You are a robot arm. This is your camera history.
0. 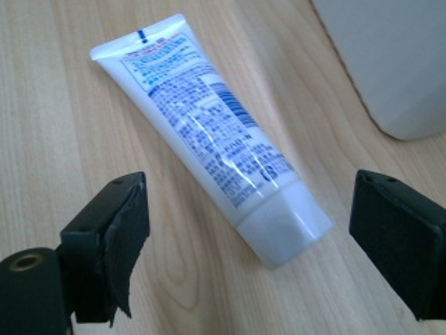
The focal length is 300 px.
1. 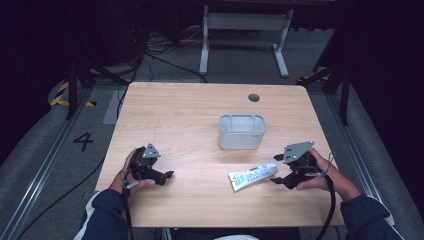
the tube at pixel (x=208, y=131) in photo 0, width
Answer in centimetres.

Just about 3.9 cm.

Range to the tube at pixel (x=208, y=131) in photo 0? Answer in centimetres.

The tube at pixel (x=208, y=131) in photo 0 sits about 14.1 cm away.

